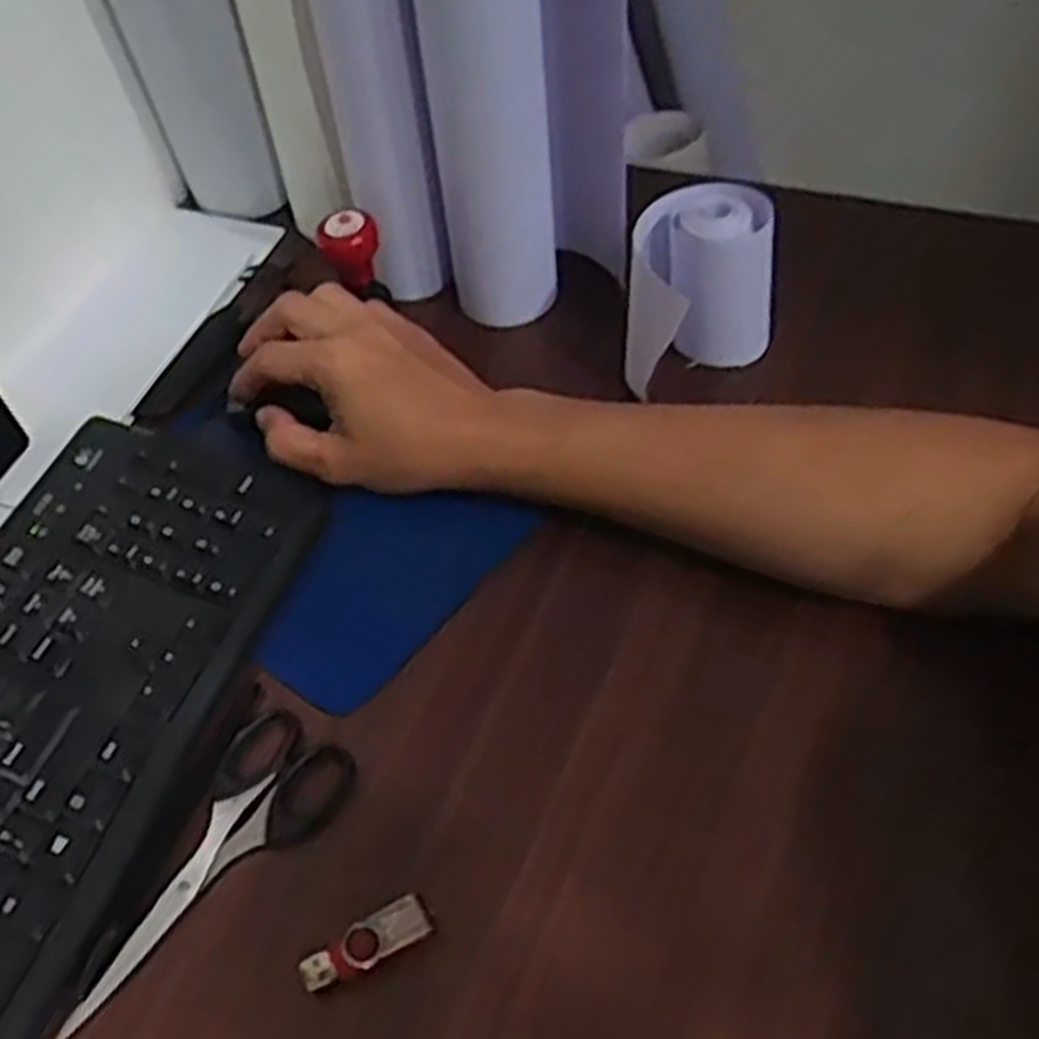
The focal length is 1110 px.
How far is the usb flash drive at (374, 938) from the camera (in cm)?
42.6
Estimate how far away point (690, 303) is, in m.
0.549
